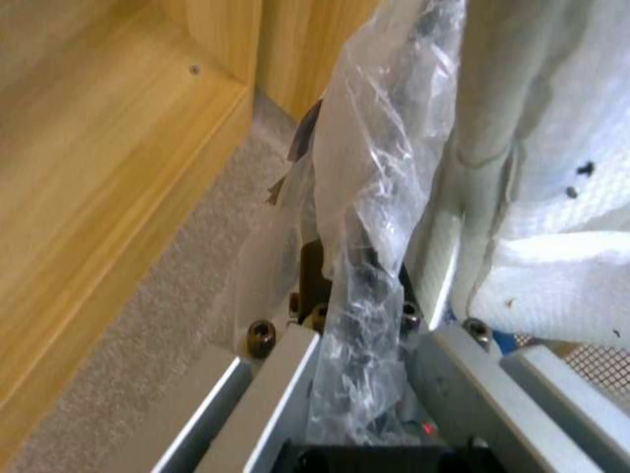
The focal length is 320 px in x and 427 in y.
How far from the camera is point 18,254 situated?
1.097 ft

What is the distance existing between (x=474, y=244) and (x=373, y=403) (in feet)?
0.19

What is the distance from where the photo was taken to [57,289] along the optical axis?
1.095 ft

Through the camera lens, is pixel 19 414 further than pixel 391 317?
Yes

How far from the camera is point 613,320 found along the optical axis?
0.12 meters

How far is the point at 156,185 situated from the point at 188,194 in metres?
0.06

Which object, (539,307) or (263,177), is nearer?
(539,307)

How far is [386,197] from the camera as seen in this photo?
0.10m

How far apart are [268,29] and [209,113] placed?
151 millimetres

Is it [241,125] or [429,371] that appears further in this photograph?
[241,125]

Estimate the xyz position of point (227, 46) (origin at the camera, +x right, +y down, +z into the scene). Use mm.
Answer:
(-124, -209, 460)

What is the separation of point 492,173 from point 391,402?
0.203 feet

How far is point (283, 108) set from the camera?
0.59 m

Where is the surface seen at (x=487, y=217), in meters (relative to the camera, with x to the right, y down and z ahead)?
(0.060, -0.005, 0.108)

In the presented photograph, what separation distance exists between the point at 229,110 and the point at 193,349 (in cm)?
25.7

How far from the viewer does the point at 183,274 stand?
458 mm

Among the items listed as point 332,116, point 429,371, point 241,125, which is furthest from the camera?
point 241,125

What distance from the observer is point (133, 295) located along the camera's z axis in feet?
1.42

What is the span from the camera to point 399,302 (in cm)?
10.0

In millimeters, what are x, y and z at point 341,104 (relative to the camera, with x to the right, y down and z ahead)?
(10, -34, 108)

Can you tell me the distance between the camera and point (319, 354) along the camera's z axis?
0.09 m

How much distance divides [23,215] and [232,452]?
0.42 metres

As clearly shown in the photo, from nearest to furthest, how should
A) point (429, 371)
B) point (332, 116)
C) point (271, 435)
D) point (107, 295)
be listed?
1. point (271, 435)
2. point (429, 371)
3. point (332, 116)
4. point (107, 295)
